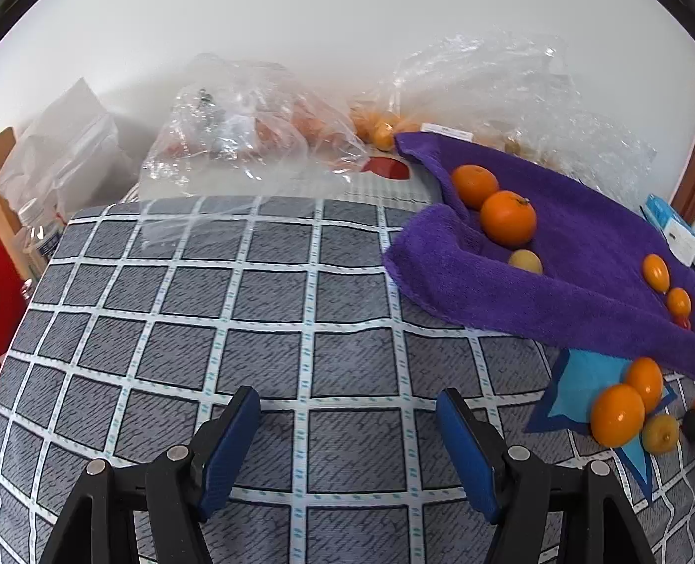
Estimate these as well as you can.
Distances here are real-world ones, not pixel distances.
Measured point to point, the spot at pixel (190, 457) and the spot at pixel (375, 129) are 339 millimetres apart.
Measured point to point, the spot at pixel (600, 206) and the spot at pixel (150, 174) are 445 millimetres apart.
Measured point to point, the spot at pixel (564, 218) and the spot at pixel (202, 285) are 324 millimetres apart.
